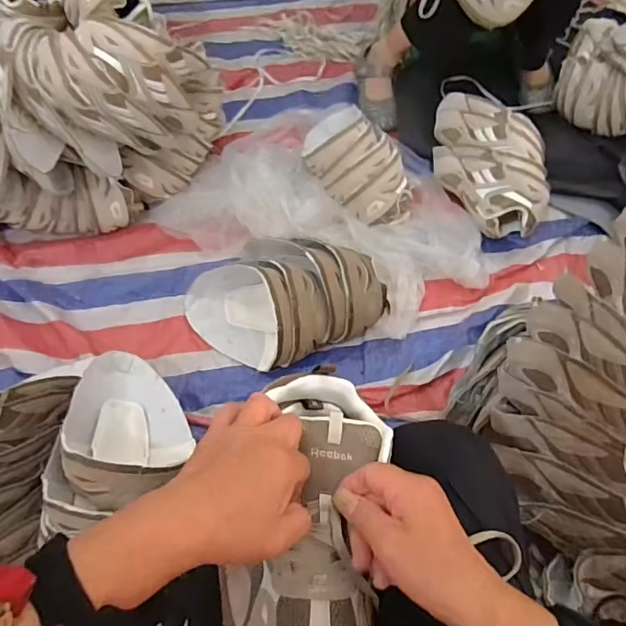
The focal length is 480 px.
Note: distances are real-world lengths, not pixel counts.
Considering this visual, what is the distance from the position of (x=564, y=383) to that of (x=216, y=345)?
556mm

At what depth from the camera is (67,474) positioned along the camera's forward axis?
23.27 inches

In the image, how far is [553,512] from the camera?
53.4 centimetres

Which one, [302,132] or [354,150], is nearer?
[354,150]

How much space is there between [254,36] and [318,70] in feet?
0.681

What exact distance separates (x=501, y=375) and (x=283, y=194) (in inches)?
18.36

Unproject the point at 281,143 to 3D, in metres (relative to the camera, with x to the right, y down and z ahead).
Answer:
(-0.071, -0.367, 1.081)

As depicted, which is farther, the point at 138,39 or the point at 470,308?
the point at 470,308

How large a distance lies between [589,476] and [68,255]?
95.3 cm

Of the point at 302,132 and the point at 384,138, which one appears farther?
the point at 302,132

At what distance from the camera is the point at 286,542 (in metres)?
0.300

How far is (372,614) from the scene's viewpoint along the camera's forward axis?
14.89 inches

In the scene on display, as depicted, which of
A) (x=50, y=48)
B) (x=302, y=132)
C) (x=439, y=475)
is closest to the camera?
(x=439, y=475)

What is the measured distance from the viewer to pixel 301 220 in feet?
2.820

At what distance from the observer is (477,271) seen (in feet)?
2.993

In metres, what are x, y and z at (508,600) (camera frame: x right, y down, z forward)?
(0.118, 0.174, 0.284)

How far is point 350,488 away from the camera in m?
0.354

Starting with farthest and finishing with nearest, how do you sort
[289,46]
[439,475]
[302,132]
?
1. [289,46]
2. [302,132]
3. [439,475]

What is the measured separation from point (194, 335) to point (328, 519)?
0.584m

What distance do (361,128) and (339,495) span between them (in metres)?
0.757

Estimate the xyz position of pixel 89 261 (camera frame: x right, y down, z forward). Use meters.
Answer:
(-0.445, -0.099, 0.953)

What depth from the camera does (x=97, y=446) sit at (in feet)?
2.191

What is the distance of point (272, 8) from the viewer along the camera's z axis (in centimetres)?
139.0
